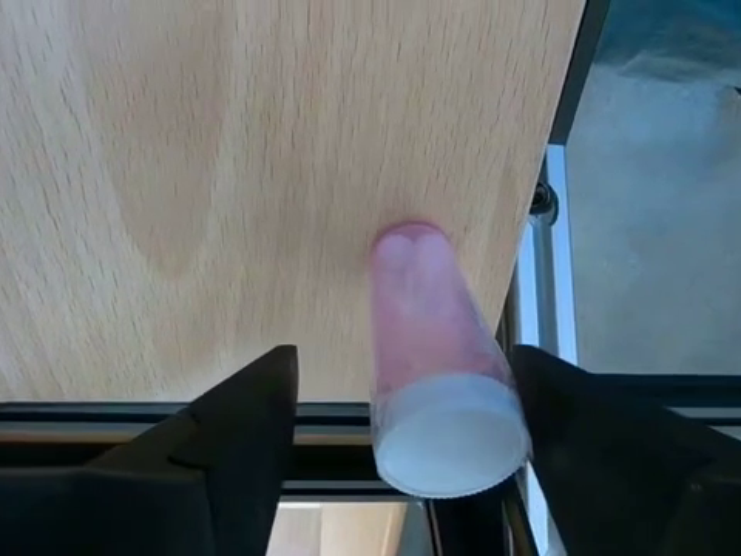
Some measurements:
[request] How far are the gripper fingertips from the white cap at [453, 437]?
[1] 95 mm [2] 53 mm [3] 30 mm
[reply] 3
